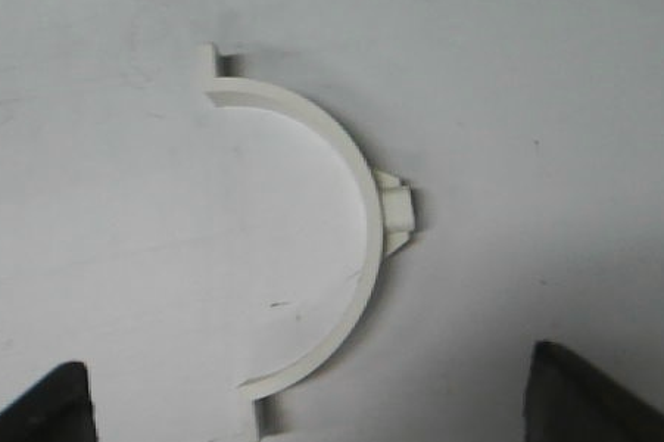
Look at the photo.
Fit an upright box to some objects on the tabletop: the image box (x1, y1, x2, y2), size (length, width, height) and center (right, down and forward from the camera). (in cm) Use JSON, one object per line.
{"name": "white semicircular plastic part", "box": [200, 44, 415, 441], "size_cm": [14.9, 7.3, 1.9], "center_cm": [-0.6, 0.3, 27.7]}

